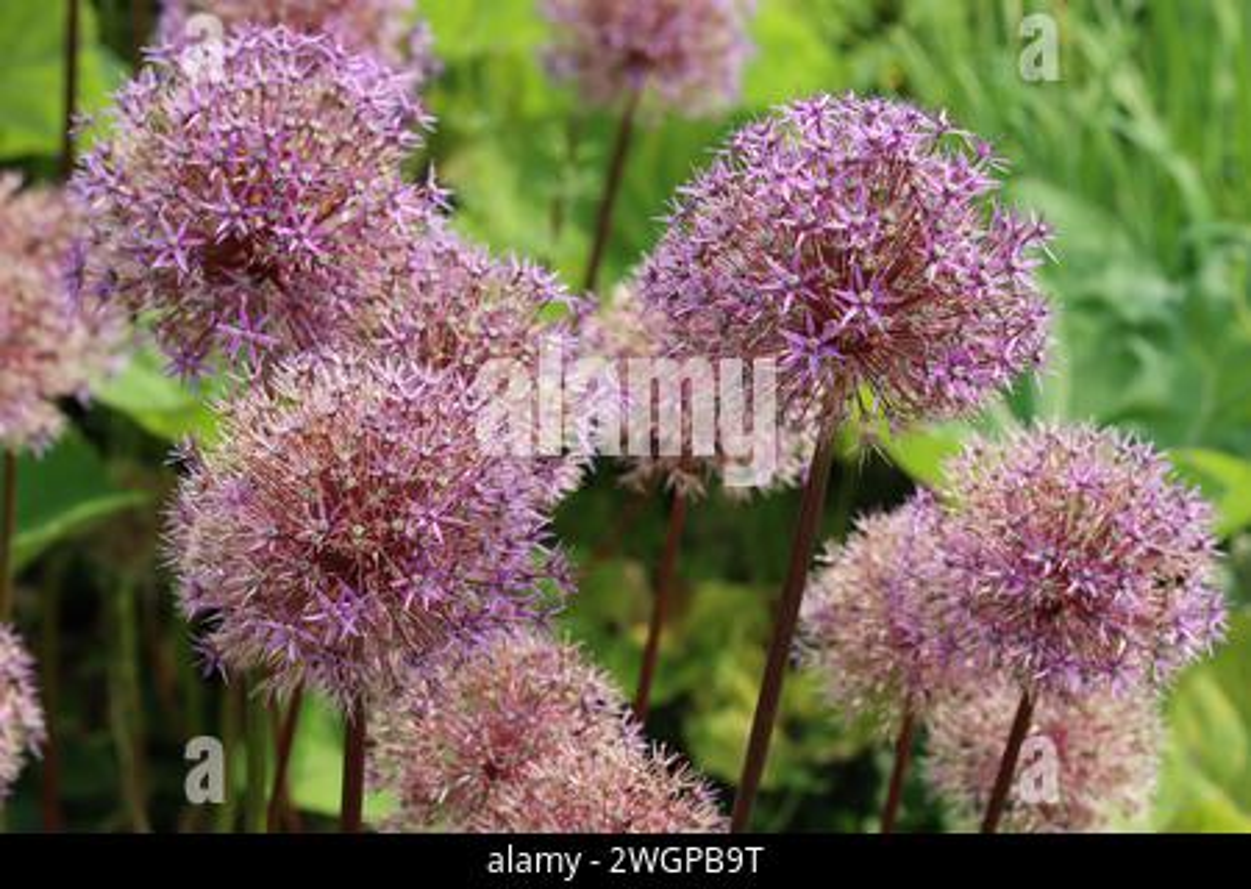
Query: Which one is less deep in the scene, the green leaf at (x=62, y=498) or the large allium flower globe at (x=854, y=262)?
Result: large allium flower globe
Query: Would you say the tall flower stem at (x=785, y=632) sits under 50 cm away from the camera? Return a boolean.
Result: False
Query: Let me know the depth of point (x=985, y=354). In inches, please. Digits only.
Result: 30.7
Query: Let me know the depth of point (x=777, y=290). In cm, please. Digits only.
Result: 76.5
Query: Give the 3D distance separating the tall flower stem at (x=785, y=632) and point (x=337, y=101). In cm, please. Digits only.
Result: 19.8
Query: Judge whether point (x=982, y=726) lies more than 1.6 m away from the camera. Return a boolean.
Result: False
